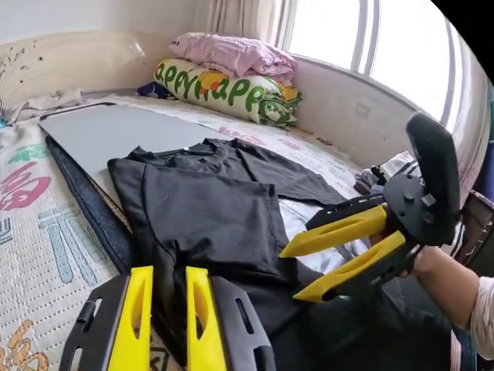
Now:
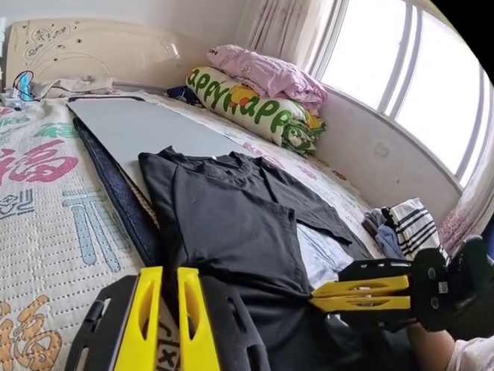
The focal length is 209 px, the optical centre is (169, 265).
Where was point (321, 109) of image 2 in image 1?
[294, 78]
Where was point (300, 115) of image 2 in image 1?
[274, 88]
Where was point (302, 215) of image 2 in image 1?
[285, 189]
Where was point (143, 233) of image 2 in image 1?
[116, 242]
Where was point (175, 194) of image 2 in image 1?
[145, 195]
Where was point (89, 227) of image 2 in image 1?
[65, 245]
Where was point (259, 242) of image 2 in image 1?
[238, 226]
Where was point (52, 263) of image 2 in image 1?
[33, 287]
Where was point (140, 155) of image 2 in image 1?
[109, 162]
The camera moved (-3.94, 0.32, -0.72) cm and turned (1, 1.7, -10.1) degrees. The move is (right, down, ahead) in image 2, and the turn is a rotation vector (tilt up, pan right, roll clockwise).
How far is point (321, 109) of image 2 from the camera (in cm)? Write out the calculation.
Same point in image 1: (294, 78)
Lens distortion: too large to triangulate
Estimated depth ≈ 123.8 cm
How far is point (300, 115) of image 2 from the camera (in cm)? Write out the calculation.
Same point in image 1: (274, 88)
Lens distortion: too large to triangulate
Estimated depth ≈ 112.1 cm
